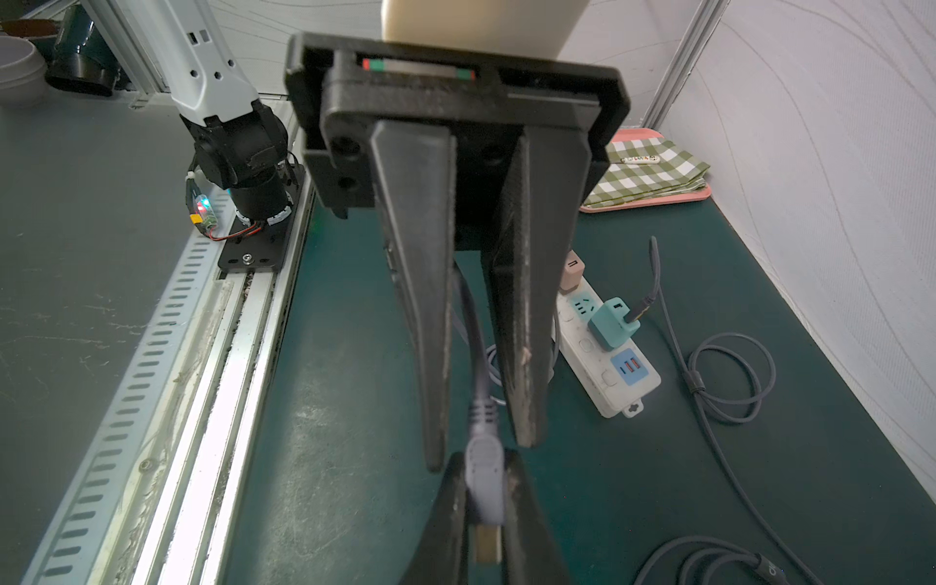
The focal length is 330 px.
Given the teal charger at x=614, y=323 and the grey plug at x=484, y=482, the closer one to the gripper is the grey plug.
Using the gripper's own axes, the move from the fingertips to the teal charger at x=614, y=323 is 15 centimetres right, 12 centimetres down and 26 centimetres forward.
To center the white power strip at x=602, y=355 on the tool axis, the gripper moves 14 centimetres right and 16 centimetres down.
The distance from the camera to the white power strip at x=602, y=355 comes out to 39 centimetres.
